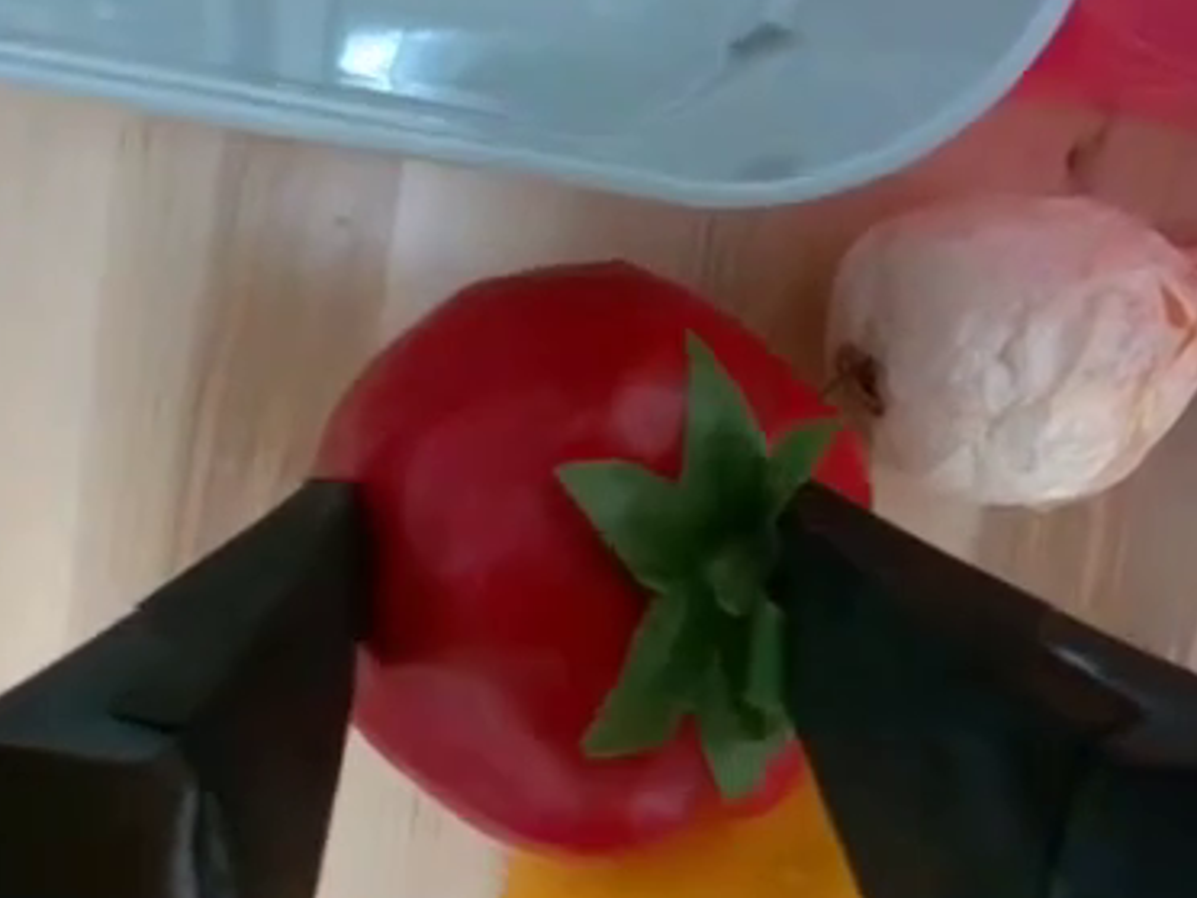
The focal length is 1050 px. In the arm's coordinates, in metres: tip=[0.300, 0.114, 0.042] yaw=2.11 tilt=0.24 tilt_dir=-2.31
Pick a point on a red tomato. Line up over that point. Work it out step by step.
Red tomato: pixel (532, 384)
Where the gripper would land: (563, 534)
Gap right in the picture ≈ -0.003 m
Gap up in the picture ≈ 0.017 m
Picture right, in the arm's axes = (cos(yaw), sin(yaw)) = (cos(2.11), sin(2.11)) = (-0.513, 0.858)
Picture up, in the arm's axes = (-sin(yaw), cos(yaw)) = (-0.858, -0.513)
Move = gap right * picture right + gap up * picture up = -0.003 * (-0.513, 0.858) + 0.017 * (-0.858, -0.513) = (-0.013, -0.011) m
Goal = tip + move = (0.300, 0.114) + (-0.013, -0.011) = (0.287, 0.103) m
Distance to move = sqrt((-0.013)^2 + (-0.011)^2) = 0.017 m
Lined up before the move (within 0.02 m)? 0.017 < 0.02, so yes
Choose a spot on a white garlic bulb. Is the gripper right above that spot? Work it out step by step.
White garlic bulb: pixel (1031, 326)
Where the gripper would land: (563, 534)
Gap right in the picture ≈ 0.052 m
Gap up in the picture ≈ 0.021 m
Picture right, in the arm's axes = (cos(yaw), sin(yaw)) = (cos(2.11), sin(2.11)) = (-0.513, 0.858)
Picture up, in the arm's axes = (-sin(yaw), cos(yaw)) = (-0.858, -0.513)
Move = gap right * picture right + gap up * picture up = 0.052 * (-0.513, 0.858) + 0.021 * (-0.858, -0.513) = (-0.045, 0.034) m
Goal = tip + move = (0.300, 0.114) + (-0.045, 0.034) = (0.255, 0.148) m
Distance to move = sqrt((-0.045)^2 + 0.034^2) = 0.056 m
Lined up (within 0.02 m)? 0.056 >= 0.02, so no
